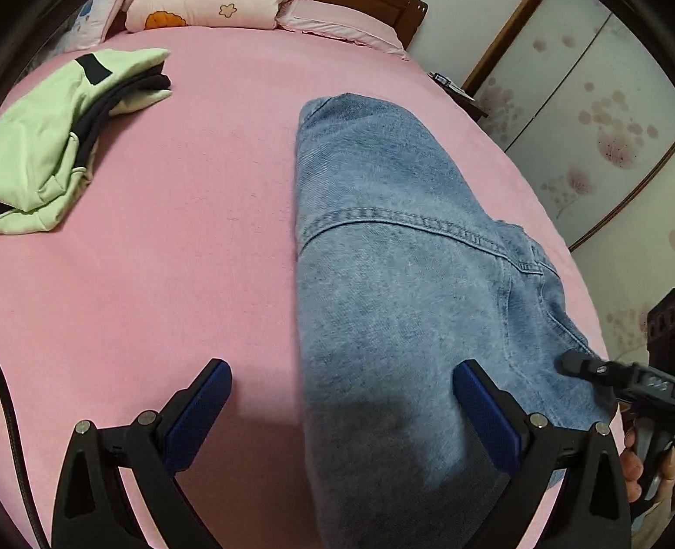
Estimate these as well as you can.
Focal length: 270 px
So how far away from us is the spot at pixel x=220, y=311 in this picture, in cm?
13.4 cm, roughly.
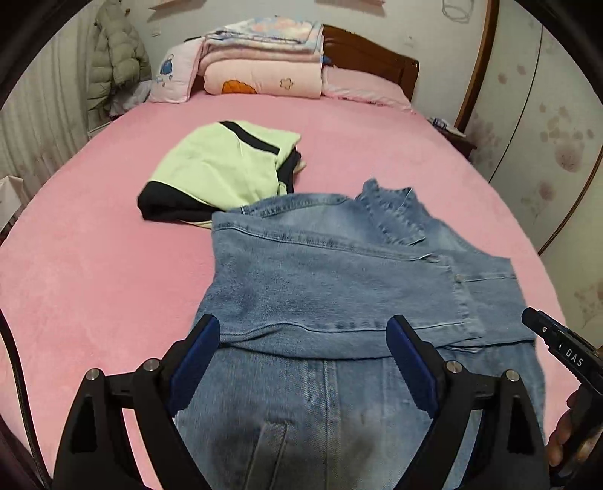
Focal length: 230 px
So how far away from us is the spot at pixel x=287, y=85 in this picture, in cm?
95.3 cm, roughly.
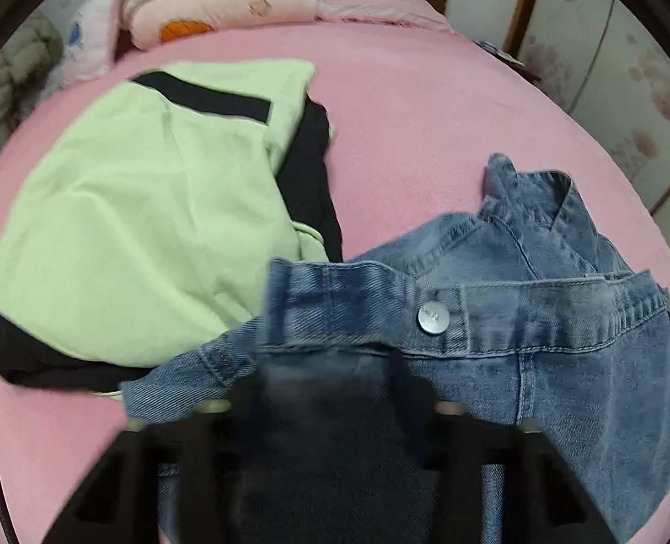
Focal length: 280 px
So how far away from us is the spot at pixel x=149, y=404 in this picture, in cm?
9.3 cm, roughly.
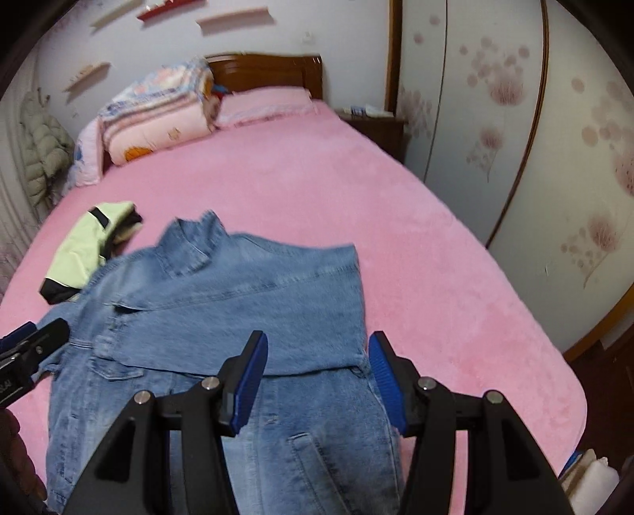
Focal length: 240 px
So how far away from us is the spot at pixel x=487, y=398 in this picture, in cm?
6.1 cm, roughly.
